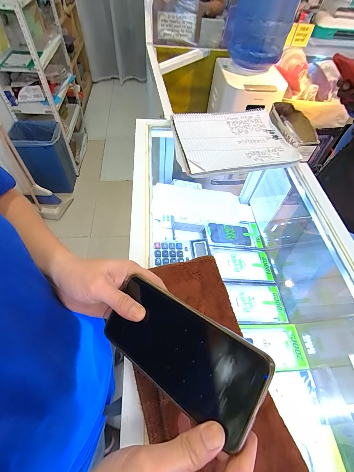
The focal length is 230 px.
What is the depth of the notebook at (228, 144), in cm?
53.2
